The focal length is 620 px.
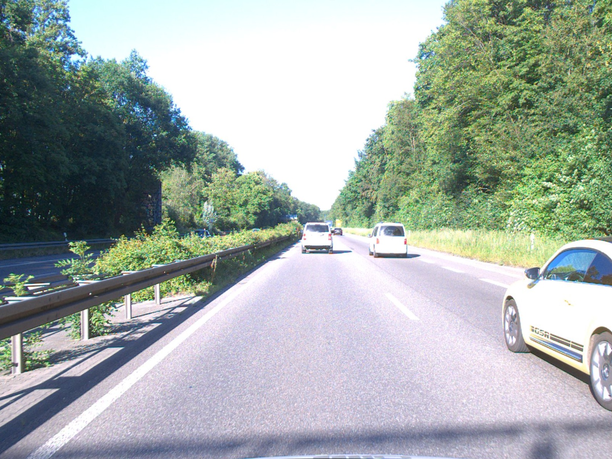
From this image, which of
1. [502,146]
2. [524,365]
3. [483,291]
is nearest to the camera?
[524,365]

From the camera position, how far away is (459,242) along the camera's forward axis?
37.5 metres

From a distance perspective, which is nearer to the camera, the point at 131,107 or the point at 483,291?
the point at 483,291

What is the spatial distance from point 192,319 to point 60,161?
33.6 meters

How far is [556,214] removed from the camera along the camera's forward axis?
29099 millimetres

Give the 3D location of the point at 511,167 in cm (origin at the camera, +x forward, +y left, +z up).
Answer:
(3449, -1163, 336)

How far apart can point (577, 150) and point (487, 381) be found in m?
22.1

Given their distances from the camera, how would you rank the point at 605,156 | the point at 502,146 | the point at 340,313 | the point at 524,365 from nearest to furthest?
1. the point at 524,365
2. the point at 340,313
3. the point at 605,156
4. the point at 502,146

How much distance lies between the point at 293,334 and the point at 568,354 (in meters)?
3.85

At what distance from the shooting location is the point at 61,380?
6324mm

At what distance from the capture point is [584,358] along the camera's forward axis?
5965mm

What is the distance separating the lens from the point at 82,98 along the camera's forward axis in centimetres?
4765

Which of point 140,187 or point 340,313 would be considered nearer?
point 340,313

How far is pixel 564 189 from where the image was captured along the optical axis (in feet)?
92.1

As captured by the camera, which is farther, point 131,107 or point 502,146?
point 131,107

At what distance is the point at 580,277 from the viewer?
20.4ft

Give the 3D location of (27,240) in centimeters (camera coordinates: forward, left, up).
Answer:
(4366, 1929, -74)

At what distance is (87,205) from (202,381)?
50.8 m

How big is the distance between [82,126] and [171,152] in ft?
50.9

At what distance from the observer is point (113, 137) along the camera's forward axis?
48.1 meters

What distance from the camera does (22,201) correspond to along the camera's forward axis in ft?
138

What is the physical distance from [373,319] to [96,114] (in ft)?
138

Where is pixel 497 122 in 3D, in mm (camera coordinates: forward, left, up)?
(42306, -13237, 7100)
